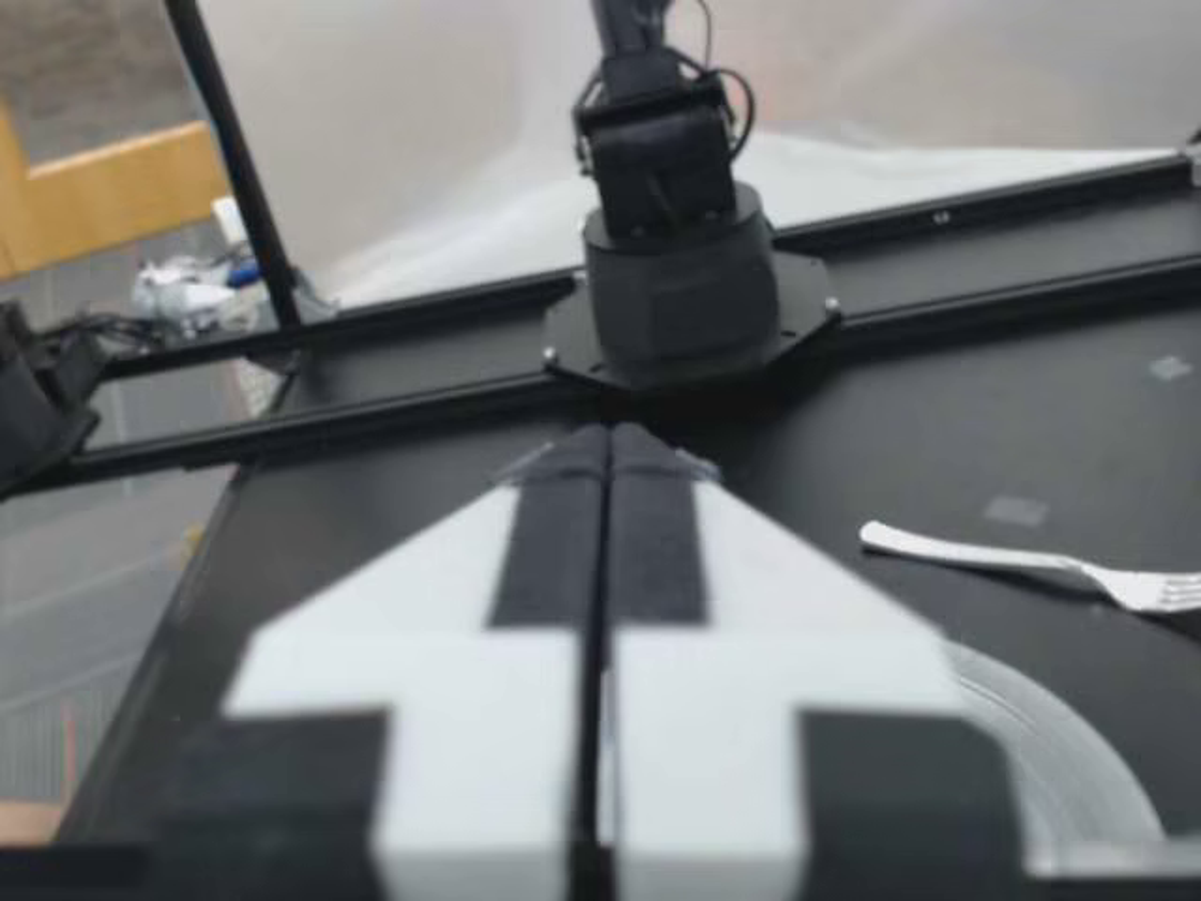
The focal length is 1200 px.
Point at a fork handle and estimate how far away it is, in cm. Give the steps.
Location: (877, 535)
Endpoints: (860, 533), (1070, 571)
Apparent size = √((1070 − 860)² + (571 − 533)²) = 213 px
True size ≈ 10.4 cm
Depth = focal length × true size ÷ apparent size = 1200 × 10.4 ÷ 213 = 58.6 cm
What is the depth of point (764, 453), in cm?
71.5
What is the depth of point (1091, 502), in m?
0.611
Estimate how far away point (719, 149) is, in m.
0.735
